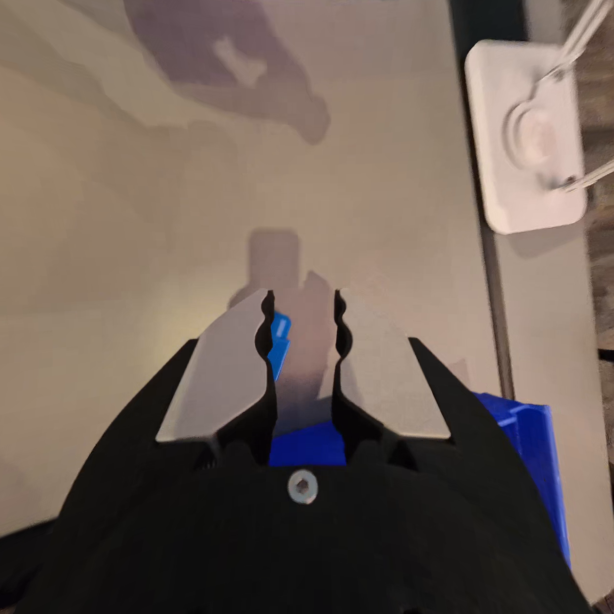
Seen from the camera, of the spot at pixel (81, 20) and the spot at pixel (198, 392) the further one is the spot at pixel (81, 20).
The estimated depth of the spot at pixel (284, 399) from the camera is 0.262 m.
The spot at pixel (4, 416) is at a depth of 0.207 m.
The depth of the spot at pixel (89, 98) is 0.215 m.
In camera coordinates, the spot at pixel (562, 41) has a depth of 0.340 m.
From the viewpoint of this photo, the spot at pixel (124, 69) is 0.221 m away.
Taking depth into account, the spot at pixel (562, 41) and the spot at pixel (124, 69) are 0.529 m apart.
From the spot at pixel (4, 416) to the spot at pixel (198, 392) it is 0.257 m.
